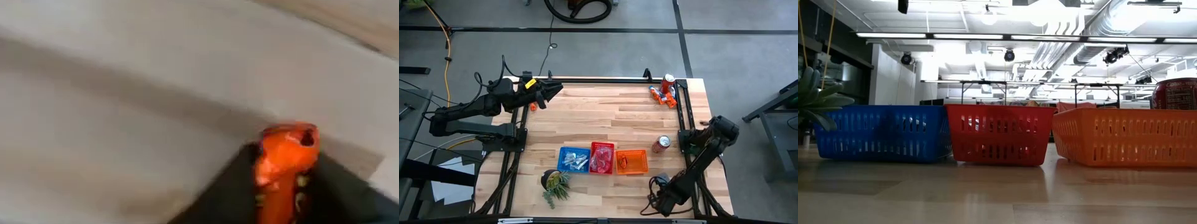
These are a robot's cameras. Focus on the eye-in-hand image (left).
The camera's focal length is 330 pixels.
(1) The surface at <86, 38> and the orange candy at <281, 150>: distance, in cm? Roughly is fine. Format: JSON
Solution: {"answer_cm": 7}
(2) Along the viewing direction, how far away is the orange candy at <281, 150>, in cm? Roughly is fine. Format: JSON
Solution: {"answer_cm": 9}
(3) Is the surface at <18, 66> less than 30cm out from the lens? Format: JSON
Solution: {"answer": true}
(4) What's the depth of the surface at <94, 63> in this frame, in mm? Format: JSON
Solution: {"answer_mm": 114}
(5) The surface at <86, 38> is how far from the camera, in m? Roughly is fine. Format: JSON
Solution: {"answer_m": 0.11}
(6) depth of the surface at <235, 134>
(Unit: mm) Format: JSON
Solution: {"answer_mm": 121}
